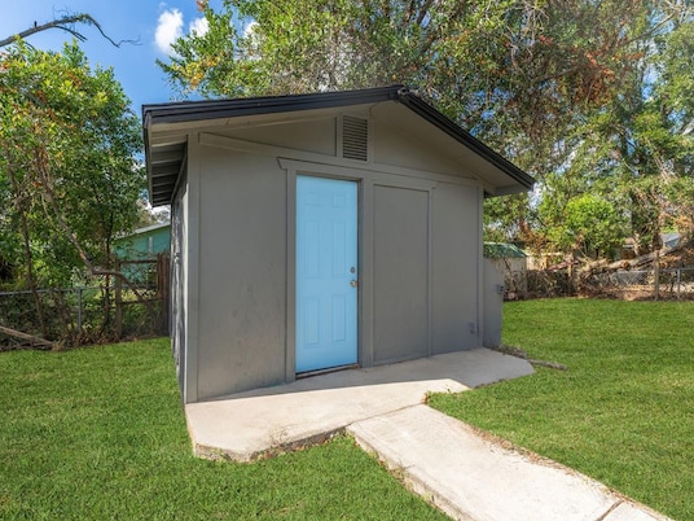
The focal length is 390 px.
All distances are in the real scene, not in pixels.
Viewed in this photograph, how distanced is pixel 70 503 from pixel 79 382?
2.51 meters

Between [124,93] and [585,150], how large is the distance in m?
15.1

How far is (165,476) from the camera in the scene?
2.41 meters

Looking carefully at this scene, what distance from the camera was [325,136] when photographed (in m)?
4.23

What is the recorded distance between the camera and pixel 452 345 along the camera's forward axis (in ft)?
17.4

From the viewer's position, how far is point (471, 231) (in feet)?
18.0

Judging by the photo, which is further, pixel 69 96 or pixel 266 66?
pixel 266 66

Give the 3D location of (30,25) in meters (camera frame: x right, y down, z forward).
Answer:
(-8.53, -6.33, 10.26)

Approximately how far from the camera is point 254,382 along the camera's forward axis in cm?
376

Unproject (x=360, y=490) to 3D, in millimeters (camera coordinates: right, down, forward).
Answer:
(77, 1342, 2299)

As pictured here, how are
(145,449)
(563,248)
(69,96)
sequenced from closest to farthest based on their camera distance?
(145,449)
(69,96)
(563,248)

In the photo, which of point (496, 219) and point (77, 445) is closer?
point (77, 445)

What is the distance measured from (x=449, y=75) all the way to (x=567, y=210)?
699 cm

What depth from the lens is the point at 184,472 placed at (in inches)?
96.5

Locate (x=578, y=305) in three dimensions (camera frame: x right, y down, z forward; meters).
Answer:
(6.15, 1.19, 10.69)

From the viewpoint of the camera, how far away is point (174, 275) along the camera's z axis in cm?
544

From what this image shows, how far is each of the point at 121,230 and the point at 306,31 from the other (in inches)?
202

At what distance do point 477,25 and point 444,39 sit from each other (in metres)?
0.67

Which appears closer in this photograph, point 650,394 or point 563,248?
point 650,394

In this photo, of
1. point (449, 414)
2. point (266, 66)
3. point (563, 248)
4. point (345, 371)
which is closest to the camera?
point (449, 414)

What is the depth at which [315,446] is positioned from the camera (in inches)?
111

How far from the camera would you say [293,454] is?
270 cm

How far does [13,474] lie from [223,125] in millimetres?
2953
